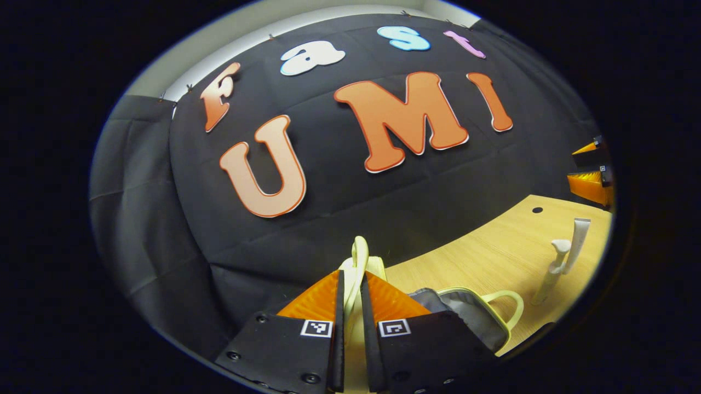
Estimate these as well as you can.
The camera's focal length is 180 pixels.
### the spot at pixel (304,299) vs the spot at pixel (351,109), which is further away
The spot at pixel (351,109) is farther.

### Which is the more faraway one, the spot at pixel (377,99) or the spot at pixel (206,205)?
That's the spot at pixel (206,205).

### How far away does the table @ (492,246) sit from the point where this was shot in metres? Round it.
0.44 m, roughly.

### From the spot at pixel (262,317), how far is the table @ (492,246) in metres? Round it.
approx 0.67 m

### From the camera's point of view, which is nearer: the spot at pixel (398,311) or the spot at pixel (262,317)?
The spot at pixel (262,317) is closer.

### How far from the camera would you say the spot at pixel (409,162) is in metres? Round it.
0.56 m or so.

